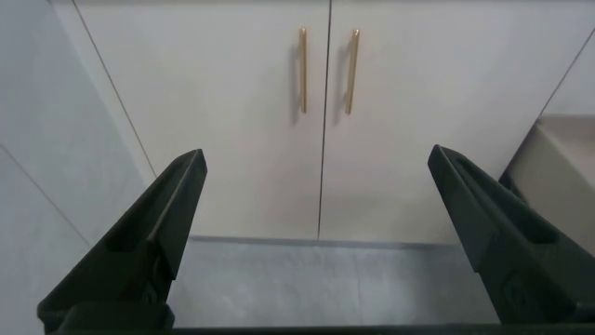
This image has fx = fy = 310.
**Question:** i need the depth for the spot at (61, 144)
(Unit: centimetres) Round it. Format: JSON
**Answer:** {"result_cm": 50}

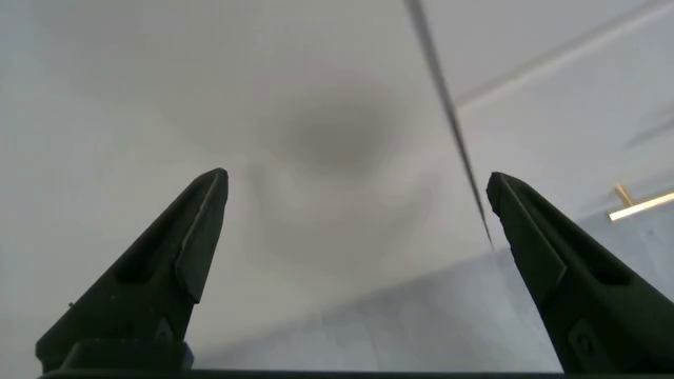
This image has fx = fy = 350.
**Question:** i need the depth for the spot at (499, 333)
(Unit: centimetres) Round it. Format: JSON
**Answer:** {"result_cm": 59}

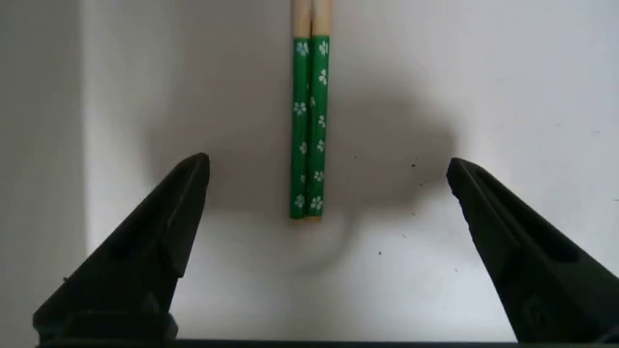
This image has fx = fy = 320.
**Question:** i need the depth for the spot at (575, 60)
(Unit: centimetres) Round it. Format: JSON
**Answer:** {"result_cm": 14}

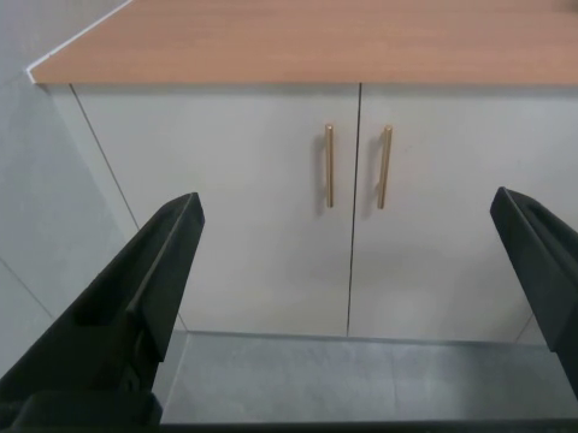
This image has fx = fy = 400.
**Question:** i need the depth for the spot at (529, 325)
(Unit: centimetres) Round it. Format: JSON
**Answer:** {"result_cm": 82}

